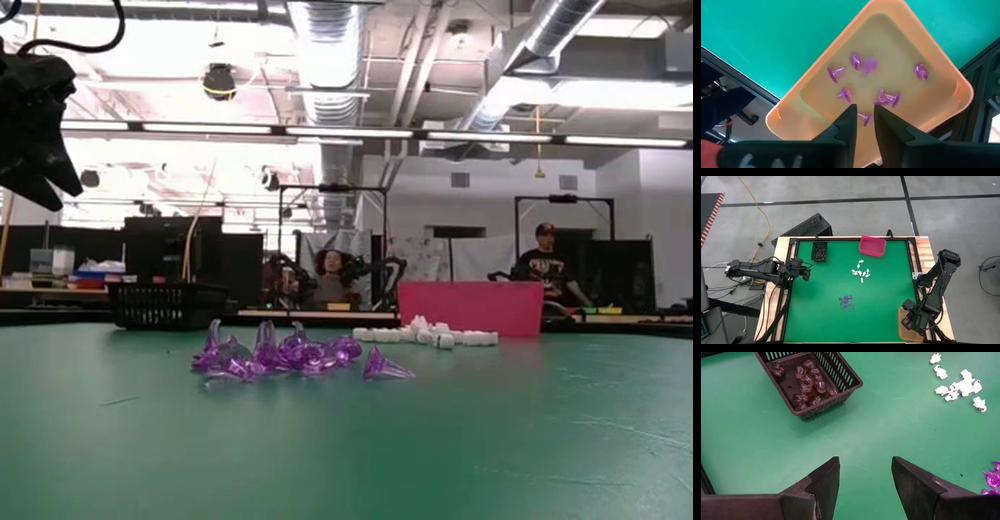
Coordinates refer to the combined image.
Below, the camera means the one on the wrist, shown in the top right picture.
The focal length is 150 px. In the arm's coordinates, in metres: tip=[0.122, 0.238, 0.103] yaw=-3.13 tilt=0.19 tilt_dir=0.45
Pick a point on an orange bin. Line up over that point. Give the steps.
Orange bin: at (944, 80)
Where the gripper would land: (872, 68)
Gap right in the image ≈ 0.083 m
Gap up in the image ≈ -0.005 m
Image right, in the arm's axes = (cos(yaw), sin(yaw)) = (cos(-3.13), sin(-3.13)) = (-1.000, -0.012)
Image up, in the arm's axes = (-sin(yaw), cos(yaw)) = (0.012, -1.000)
Move = gap right × image right + gap up × image up = 0.083 × (-1.000, -0.012) + (-0.005) × (0.012, -1.000) = (-0.083, 0.004) m
Goal = tip + move = (0.122, 0.238) + (-0.083, 0.004) = (0.039, 0.242) m
Distance to move = √((-0.083)² + 0.004²) = 0.083 m
Already lined up (within 0.02 m)? 0.083 ≥ 0.02, so no
